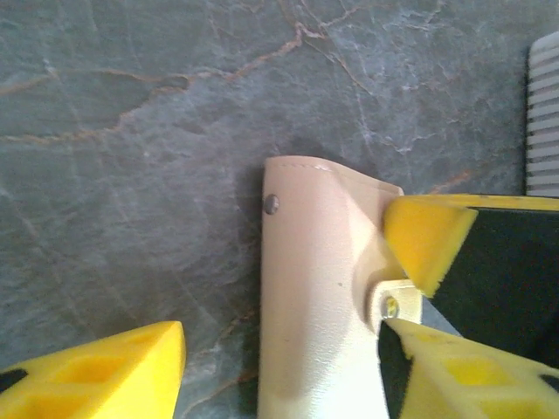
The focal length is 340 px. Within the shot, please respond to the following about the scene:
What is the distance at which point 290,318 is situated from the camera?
0.352ft

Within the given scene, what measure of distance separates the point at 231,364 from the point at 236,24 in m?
0.118

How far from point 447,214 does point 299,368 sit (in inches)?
2.74

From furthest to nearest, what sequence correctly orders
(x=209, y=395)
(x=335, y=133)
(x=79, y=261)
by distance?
(x=335, y=133) > (x=209, y=395) > (x=79, y=261)

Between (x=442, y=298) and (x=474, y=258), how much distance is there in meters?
0.018

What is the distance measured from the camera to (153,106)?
0.340ft

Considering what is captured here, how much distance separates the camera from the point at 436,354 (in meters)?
0.069

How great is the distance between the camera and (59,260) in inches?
3.55

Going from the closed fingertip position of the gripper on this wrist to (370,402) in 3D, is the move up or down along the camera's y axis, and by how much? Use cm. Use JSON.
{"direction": "down", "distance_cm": 3.0}

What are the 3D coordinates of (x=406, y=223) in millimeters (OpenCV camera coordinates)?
(50, 5, 130)

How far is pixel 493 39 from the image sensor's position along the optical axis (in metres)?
0.221

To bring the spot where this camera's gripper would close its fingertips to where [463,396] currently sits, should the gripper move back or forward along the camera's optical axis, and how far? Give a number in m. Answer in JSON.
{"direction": "back", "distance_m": 0.038}

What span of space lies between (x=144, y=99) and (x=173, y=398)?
0.275 feet

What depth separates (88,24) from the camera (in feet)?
0.309

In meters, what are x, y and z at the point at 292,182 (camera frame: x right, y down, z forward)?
(0.005, -0.009, 0.111)

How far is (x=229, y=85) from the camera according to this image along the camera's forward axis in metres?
0.117

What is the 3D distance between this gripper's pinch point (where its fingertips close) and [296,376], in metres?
0.018

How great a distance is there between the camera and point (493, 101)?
221mm

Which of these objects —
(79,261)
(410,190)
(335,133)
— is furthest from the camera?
(410,190)

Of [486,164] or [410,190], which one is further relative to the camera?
[486,164]

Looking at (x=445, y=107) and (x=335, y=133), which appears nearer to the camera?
(x=335, y=133)

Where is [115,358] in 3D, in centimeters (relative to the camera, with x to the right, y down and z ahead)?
(-3.4, 3.1, 7.2)

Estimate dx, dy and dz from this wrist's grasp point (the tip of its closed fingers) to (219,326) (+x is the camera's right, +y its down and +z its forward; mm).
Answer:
(-20, 4, 22)

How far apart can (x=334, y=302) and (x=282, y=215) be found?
33 millimetres

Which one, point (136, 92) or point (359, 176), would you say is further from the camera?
point (359, 176)

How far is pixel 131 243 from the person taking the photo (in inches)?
3.94

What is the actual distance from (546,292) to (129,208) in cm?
12.5
